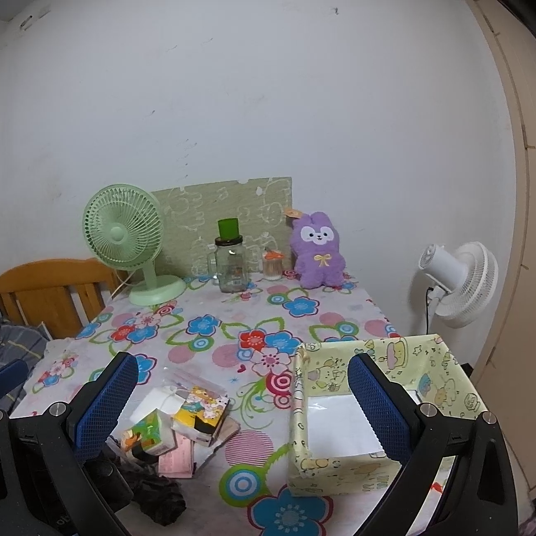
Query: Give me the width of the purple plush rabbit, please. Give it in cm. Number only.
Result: 12.9
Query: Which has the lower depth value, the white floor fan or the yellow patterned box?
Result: yellow patterned box
